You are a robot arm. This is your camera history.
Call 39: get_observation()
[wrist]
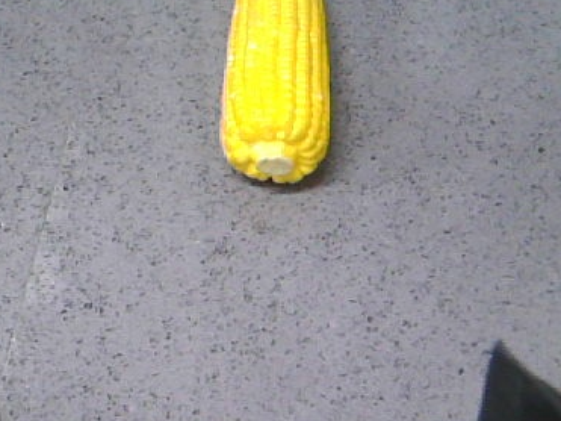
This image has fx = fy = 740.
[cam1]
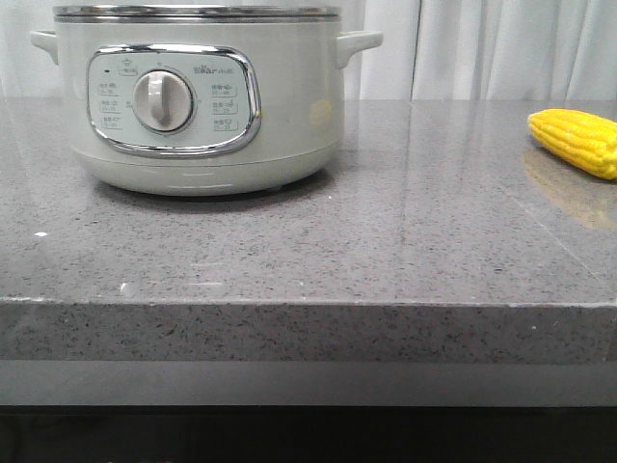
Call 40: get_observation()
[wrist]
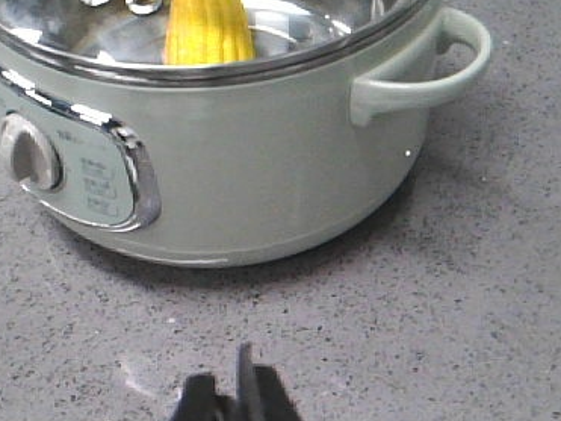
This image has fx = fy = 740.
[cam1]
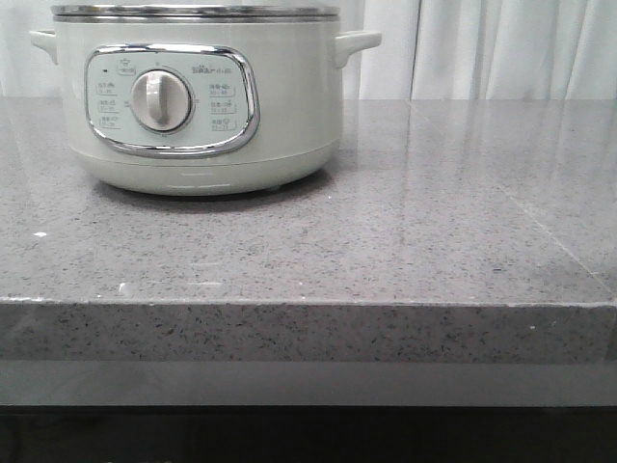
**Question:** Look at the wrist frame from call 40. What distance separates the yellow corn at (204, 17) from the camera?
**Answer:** I'd say 41.1 centimetres.

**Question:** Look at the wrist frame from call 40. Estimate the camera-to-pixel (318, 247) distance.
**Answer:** It's roughly 41.8 centimetres from the lens.

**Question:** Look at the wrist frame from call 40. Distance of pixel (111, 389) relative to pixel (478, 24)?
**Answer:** Looks like 24.0 centimetres.

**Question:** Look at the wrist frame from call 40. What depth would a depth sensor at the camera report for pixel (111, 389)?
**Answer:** 35.3 centimetres or so.

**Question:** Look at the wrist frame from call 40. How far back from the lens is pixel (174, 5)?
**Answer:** About 43.1 centimetres.

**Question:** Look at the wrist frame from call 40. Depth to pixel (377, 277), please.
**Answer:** Around 40.3 centimetres.

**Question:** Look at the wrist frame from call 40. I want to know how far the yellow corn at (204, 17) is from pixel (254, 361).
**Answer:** Around 18.9 centimetres.

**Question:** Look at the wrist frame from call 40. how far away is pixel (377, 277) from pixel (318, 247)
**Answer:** Somewhere around 3.7 centimetres.

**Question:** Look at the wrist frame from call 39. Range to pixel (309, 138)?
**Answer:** About 33.5 centimetres.

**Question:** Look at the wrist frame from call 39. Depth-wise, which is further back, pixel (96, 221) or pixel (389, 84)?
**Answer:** I'd go with pixel (389, 84).

